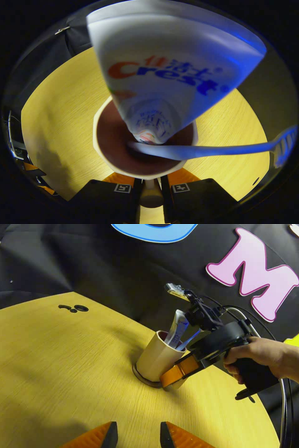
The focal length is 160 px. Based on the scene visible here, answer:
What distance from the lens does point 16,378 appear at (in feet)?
0.536

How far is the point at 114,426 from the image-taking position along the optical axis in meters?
0.116

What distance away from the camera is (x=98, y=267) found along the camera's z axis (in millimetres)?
506

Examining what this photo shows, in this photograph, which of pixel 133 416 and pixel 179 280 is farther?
pixel 179 280

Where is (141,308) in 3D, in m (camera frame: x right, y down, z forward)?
(-0.028, -0.122, 0.582)

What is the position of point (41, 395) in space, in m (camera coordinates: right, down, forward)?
(-0.163, 0.094, 0.169)

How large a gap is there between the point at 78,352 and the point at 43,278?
46.0 centimetres

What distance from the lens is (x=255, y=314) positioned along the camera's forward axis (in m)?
0.479

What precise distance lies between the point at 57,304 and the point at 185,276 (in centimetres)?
43.5

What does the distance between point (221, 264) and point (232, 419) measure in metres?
0.560

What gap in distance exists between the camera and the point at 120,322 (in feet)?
1.783

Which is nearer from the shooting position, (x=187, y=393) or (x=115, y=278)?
(x=187, y=393)

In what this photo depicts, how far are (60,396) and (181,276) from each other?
0.507 metres

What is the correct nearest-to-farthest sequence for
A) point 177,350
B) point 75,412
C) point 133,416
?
point 75,412, point 133,416, point 177,350

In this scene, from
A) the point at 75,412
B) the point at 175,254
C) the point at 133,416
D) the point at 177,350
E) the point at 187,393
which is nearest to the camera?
the point at 75,412

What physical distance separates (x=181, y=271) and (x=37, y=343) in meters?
0.476

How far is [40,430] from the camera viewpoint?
121mm

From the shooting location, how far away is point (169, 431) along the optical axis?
4.34 inches

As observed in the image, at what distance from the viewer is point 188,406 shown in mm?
321

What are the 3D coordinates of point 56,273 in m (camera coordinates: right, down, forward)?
(-0.367, -0.310, 0.493)

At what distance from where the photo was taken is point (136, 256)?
1.522ft

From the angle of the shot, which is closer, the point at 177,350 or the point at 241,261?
the point at 177,350

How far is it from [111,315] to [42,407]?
44.1 cm
